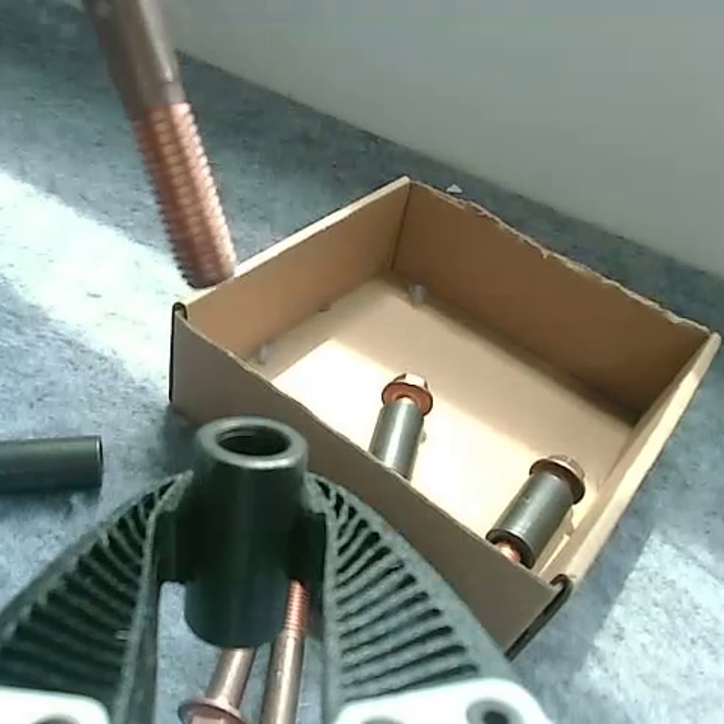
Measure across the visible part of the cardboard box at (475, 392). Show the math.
Actual size: about 15.1 cm
Edge pixels: (274, 247), (627, 503)
Size in pixels = sqrt((627 - 274)^2 + (503 - 247)^2) = 436 px
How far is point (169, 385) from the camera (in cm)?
26.3
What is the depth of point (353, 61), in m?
0.465
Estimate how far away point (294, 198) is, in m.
0.404
